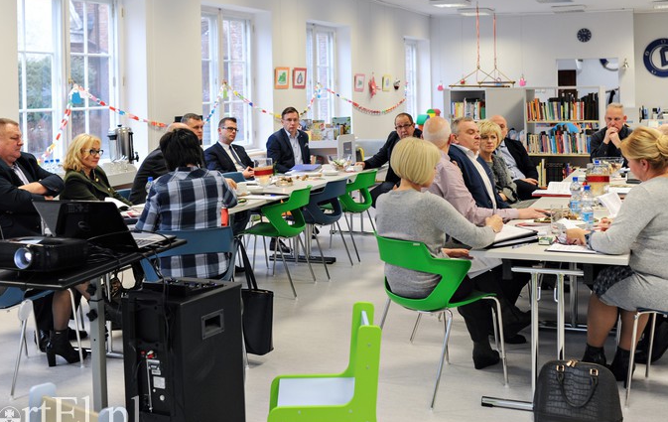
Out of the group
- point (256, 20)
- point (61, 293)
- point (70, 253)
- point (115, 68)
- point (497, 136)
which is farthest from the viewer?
point (256, 20)

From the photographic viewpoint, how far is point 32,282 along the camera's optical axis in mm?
2438

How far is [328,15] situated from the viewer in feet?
41.4

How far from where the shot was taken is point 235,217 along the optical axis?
6209 millimetres

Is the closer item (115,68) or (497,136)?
(497,136)

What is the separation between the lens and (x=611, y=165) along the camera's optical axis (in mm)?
6822

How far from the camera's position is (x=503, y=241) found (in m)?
3.94

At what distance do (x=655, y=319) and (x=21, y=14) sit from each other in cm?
580

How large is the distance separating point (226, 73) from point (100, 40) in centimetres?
241

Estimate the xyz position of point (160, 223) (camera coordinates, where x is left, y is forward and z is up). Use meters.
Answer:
(0.93, 4.50, -0.07)

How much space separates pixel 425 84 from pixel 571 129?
8.04 metres

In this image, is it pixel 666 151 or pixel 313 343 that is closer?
pixel 666 151

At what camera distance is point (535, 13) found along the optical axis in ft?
57.0

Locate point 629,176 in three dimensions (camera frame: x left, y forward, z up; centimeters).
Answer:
(-252, 706, 30)

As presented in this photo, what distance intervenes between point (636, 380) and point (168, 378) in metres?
2.50

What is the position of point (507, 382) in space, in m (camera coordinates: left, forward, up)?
(-0.89, 4.26, -0.88)

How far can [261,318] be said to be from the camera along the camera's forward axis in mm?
4168

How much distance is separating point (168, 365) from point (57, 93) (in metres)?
5.42

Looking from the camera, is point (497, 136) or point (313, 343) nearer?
point (313, 343)

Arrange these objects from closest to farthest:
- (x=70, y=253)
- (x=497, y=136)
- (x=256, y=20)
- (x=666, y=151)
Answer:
(x=70, y=253)
(x=666, y=151)
(x=497, y=136)
(x=256, y=20)

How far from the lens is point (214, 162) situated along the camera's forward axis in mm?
7665

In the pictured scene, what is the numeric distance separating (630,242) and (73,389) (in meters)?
2.85

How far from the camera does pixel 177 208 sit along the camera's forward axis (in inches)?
176
